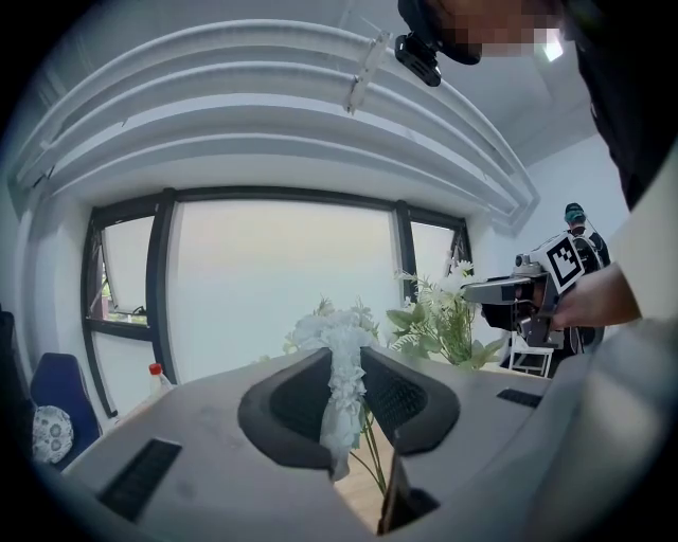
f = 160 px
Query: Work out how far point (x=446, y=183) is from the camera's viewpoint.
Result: 0.993 m
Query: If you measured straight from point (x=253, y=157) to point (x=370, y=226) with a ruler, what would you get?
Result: 0.844 m
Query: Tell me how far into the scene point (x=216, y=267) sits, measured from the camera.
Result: 0.791 m
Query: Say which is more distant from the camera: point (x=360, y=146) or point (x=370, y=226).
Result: Point (x=370, y=226)
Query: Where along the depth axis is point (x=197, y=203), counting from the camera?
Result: 0.760 m
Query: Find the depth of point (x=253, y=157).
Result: 0.601 m
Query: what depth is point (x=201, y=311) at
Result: 0.738 m
